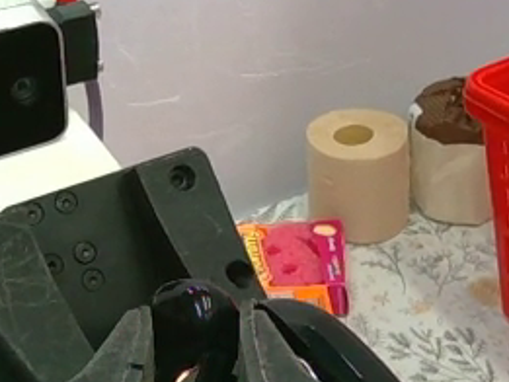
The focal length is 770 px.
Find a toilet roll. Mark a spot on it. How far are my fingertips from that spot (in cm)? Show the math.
Where the fingertips would meet: at (198, 327), depth ≈ 14.9 cm
Toilet roll: at (357, 147), depth ≈ 76.9 cm
Forward = object depth - fingertip depth = 76.9 - 14.9 = 62.0 cm
Right of the fingertips ≈ 15.4 cm
Down from the fingertips ≈ -10.1 cm
Distance = √(forward² + right² + down²) = √(62.0² + 15.4² + (-10.1)²) = 64.7 cm
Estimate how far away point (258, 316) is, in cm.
13.9
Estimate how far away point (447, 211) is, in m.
0.802
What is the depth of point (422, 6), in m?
0.888
